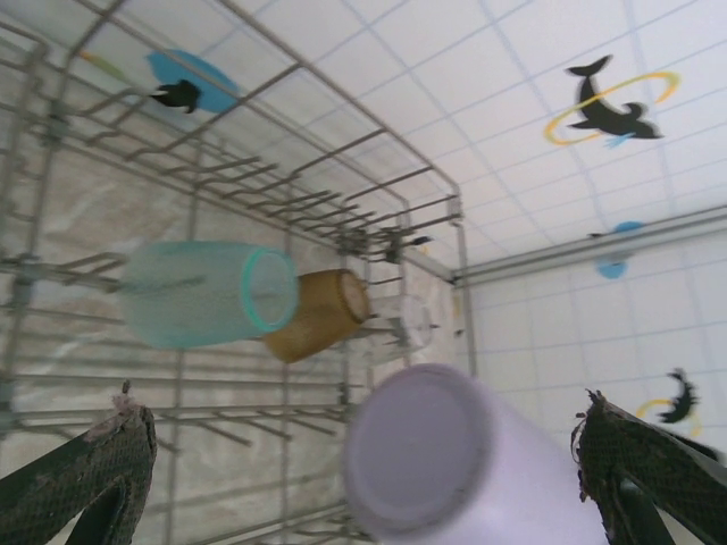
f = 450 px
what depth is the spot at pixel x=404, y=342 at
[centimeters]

About 43.1 cm.

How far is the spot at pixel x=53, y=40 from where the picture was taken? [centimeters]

About 35.6 cm.

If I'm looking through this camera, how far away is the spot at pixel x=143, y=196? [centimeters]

About 38.1 cm.

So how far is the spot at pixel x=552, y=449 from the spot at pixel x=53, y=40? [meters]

About 0.452 m.

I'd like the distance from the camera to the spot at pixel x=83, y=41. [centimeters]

About 29.6 cm.

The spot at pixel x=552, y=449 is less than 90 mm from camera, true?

No.

